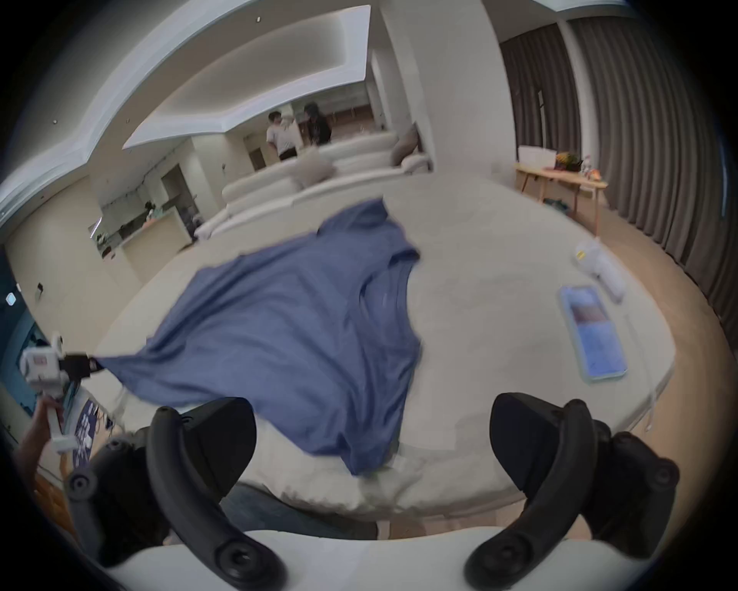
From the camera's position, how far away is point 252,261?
498 millimetres

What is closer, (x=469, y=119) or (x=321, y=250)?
(x=321, y=250)

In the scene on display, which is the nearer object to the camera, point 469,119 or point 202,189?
point 469,119

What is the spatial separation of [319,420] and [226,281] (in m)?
0.417

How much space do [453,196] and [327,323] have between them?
0.523 metres

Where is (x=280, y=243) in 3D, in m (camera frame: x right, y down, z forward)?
(-0.235, -0.138, 0.543)

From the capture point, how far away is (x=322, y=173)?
210.6 centimetres

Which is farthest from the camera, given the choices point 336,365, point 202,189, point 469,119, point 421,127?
point 202,189

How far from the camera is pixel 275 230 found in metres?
0.696

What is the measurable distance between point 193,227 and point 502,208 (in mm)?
6007

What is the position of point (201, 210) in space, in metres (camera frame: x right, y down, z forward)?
(-4.032, -2.057, 4.000)

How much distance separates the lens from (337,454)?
165 millimetres

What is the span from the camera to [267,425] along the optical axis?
197 mm

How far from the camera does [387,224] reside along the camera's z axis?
0.469 metres

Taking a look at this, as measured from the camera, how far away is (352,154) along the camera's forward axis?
2108 millimetres

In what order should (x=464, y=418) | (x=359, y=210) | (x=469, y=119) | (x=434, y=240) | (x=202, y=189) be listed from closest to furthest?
(x=464, y=418), (x=434, y=240), (x=359, y=210), (x=469, y=119), (x=202, y=189)

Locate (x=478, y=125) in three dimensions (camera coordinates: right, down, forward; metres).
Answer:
(0.899, -1.395, 1.284)

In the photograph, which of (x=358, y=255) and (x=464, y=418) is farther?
(x=358, y=255)

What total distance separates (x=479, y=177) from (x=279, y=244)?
2.551ft

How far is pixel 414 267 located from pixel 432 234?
0.388 feet

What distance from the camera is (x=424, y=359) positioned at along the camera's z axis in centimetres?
22.0

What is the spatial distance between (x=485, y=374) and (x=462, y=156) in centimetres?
191.0

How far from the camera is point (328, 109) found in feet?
13.452
